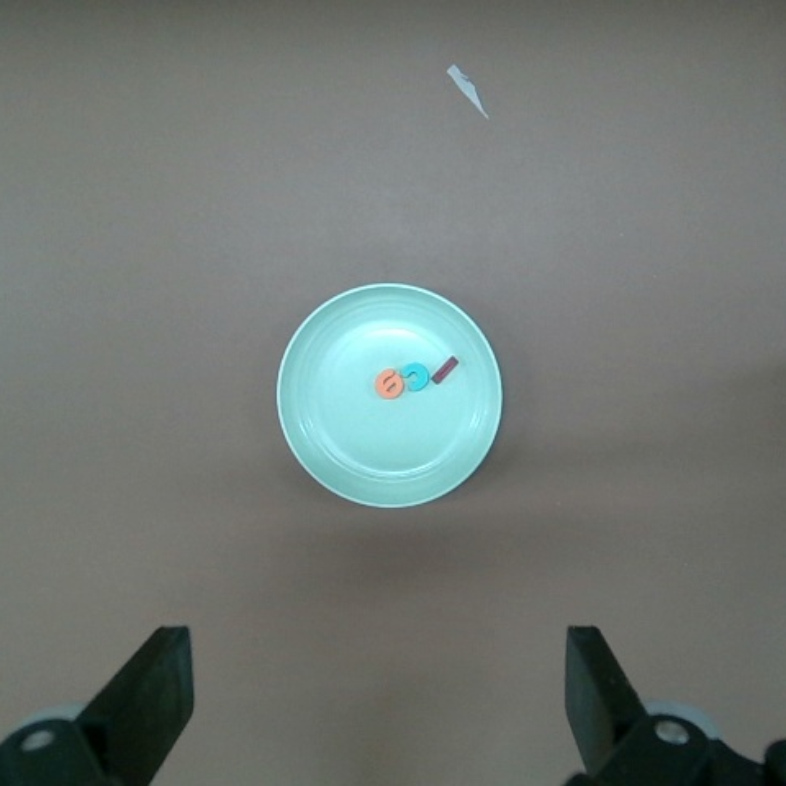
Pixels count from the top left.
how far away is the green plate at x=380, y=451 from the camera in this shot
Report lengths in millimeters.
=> Depth: 579 mm.
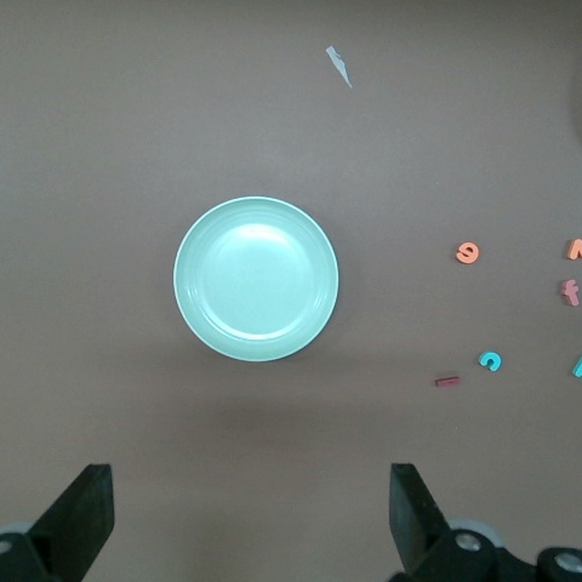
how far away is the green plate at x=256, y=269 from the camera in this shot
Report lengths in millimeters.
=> Depth: 578 mm.
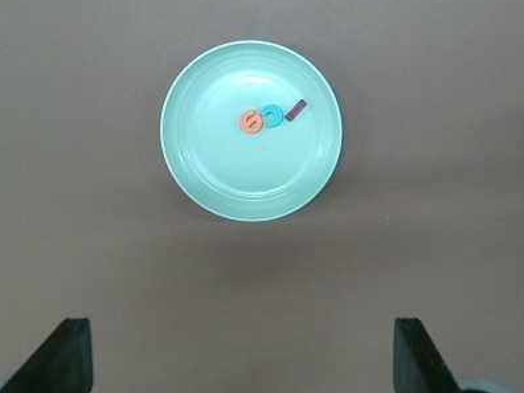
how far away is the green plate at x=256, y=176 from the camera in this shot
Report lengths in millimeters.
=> Depth: 578 mm.
